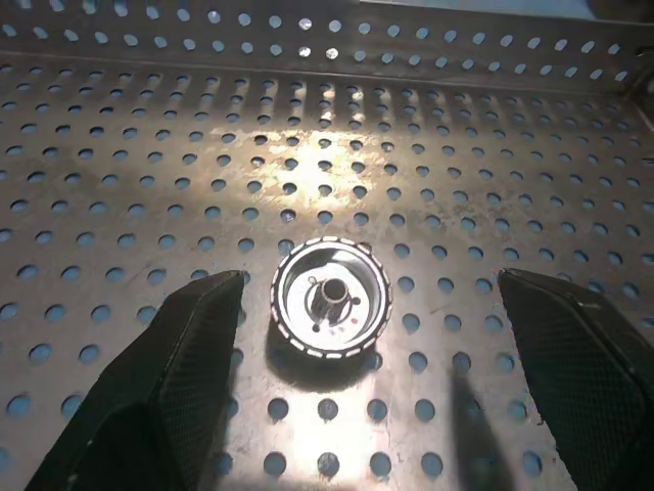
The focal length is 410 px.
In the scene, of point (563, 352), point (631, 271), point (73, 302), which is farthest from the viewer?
point (631, 271)

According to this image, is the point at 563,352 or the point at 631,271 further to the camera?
the point at 631,271

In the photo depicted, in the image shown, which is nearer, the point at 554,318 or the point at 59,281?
the point at 554,318

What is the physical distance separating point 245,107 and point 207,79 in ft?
0.105

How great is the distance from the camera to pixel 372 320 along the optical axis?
0.419 feet

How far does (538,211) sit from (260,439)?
15.0 cm

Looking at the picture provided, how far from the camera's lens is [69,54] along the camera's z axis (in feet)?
0.711

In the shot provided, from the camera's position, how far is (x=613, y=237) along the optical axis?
0.174 meters

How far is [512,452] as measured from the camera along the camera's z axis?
11.9 cm

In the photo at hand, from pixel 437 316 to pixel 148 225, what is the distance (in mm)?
117

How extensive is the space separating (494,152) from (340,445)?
15.8 cm

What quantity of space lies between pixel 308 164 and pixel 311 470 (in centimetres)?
12.7

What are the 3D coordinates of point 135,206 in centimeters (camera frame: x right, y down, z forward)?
(-7.9, -1.8, 16.4)

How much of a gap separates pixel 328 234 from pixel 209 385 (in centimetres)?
9.5

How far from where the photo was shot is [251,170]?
18.2 cm

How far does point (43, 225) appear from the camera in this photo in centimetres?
15.5

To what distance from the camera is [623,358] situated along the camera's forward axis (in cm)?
6.2

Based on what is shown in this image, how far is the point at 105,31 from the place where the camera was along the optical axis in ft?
0.686

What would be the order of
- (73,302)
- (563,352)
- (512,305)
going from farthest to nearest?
(73,302), (512,305), (563,352)

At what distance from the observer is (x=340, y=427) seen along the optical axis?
0.122m

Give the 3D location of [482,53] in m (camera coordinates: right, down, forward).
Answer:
(0.090, -0.113, 0.227)

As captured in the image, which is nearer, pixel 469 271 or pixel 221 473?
pixel 221 473

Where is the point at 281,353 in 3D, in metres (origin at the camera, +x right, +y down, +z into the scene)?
(-0.015, 0.035, 0.132)
